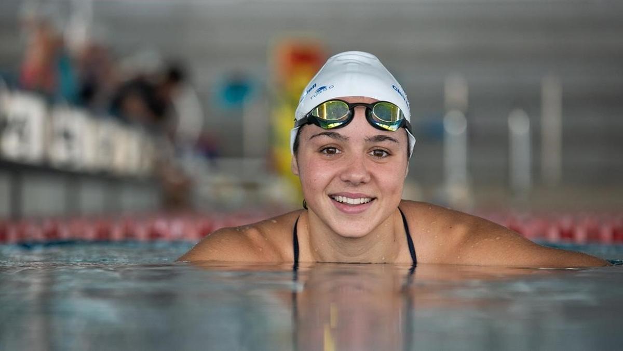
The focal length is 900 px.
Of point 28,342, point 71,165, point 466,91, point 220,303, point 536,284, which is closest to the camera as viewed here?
point 28,342

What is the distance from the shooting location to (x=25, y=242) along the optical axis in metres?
6.36

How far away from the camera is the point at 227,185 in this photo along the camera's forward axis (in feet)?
68.0

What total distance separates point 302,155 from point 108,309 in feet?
4.17

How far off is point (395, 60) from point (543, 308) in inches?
917

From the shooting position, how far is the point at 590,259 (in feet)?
12.2

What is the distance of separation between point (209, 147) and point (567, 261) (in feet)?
61.0

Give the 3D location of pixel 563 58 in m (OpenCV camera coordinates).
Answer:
(6.97, -3.23, 24.86)

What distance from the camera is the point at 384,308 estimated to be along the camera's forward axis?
225cm

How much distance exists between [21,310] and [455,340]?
3.65 feet

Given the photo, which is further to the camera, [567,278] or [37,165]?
[37,165]

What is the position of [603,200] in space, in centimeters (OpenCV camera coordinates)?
(681, 59, 2100)

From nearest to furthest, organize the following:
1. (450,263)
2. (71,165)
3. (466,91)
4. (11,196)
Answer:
1. (450,263)
2. (11,196)
3. (71,165)
4. (466,91)

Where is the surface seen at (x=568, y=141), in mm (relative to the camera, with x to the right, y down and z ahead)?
(6998, -934, 24516)

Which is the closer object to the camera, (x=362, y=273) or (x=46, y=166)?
(x=362, y=273)

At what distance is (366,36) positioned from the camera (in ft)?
83.7

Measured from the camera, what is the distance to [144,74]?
1255cm

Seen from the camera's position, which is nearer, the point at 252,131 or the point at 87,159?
the point at 87,159

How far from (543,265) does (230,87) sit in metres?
19.4

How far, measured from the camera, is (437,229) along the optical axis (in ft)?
12.3

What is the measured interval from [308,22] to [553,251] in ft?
72.3

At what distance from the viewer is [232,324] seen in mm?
2010

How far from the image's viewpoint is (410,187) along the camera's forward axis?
77.0ft
